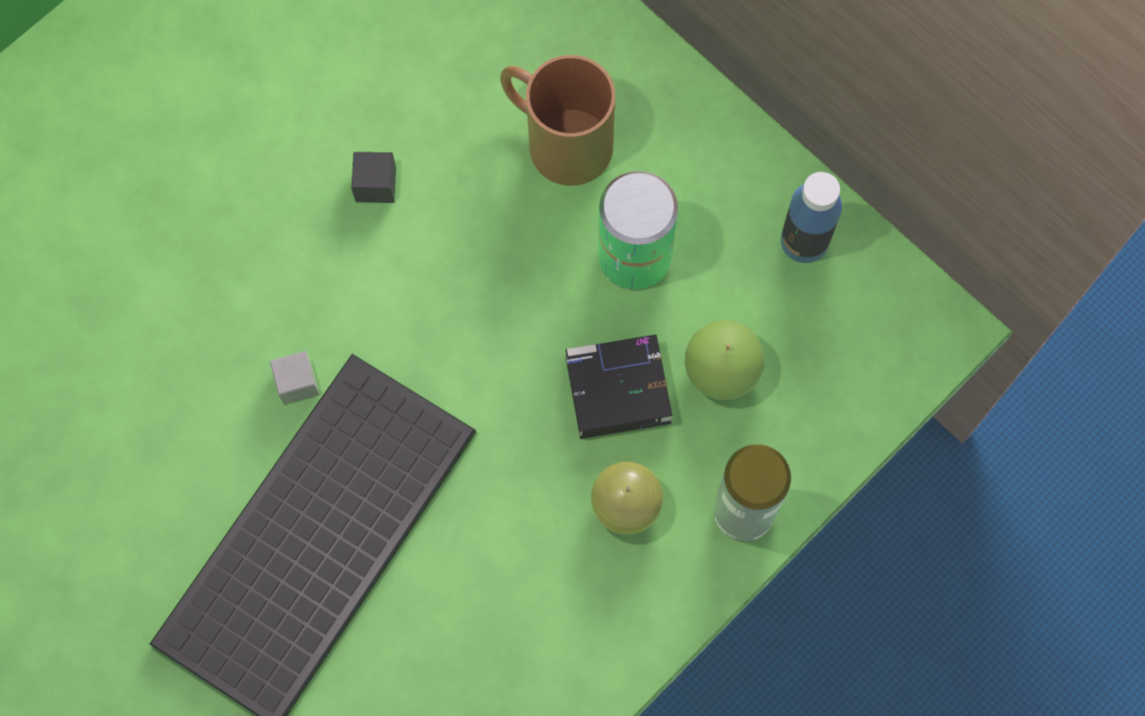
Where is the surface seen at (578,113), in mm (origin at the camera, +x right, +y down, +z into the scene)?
(5, -225, 1657)

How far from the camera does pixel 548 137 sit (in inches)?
61.02

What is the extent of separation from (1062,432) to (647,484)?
45.89 inches

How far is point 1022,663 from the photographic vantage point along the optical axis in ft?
7.881

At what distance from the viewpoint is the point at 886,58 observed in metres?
1.843

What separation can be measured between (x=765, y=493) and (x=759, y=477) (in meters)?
0.014

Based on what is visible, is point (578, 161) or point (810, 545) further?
point (810, 545)

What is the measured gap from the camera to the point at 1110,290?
2556 mm

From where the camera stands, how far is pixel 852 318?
1.602 meters

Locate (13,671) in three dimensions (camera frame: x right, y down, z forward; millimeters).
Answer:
(-469, 263, 1514)

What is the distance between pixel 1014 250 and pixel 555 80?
0.611m

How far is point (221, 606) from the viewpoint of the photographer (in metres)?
1.513

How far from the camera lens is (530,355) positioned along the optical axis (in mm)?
1593

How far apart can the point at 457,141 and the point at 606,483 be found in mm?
363

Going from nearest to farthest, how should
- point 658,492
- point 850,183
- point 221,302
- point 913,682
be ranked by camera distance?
point 658,492, point 221,302, point 850,183, point 913,682

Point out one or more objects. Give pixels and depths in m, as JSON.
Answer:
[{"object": "can", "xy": [751, 491], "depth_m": 1.419}, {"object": "keyboard", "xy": [313, 540], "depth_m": 1.529}]

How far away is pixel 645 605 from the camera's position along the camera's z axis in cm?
152.8

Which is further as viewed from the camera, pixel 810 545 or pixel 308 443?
pixel 810 545
